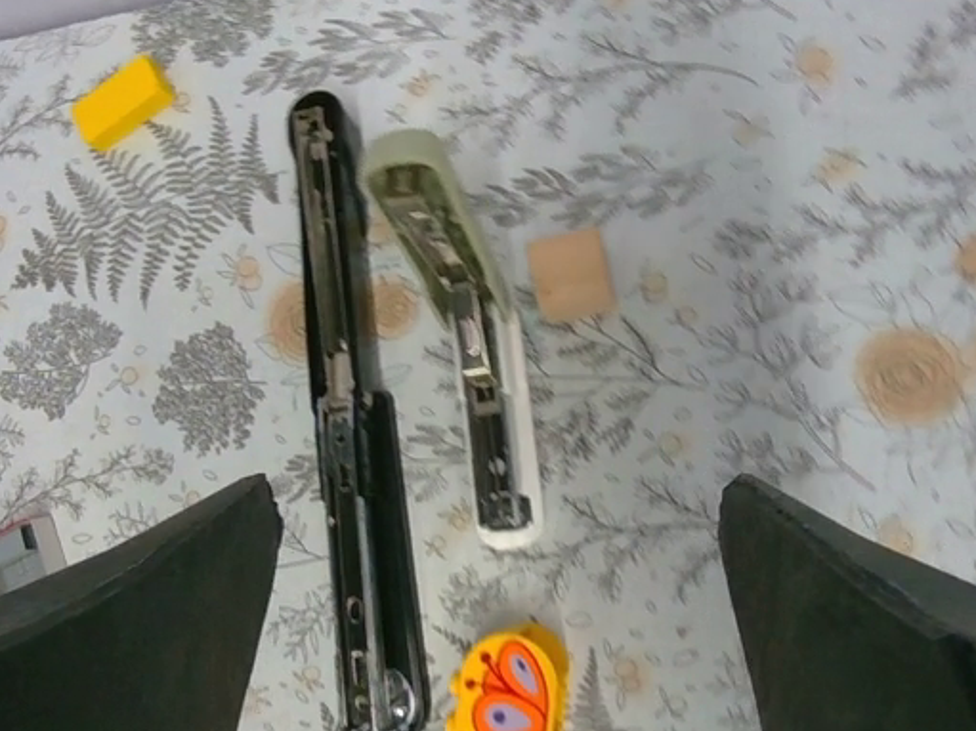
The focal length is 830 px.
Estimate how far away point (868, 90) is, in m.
0.343
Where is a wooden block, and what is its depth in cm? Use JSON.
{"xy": [568, 254], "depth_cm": 33.2}
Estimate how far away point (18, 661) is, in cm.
7.2
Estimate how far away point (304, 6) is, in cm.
41.0
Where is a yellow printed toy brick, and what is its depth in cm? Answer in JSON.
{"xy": [136, 96], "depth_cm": 41.4}
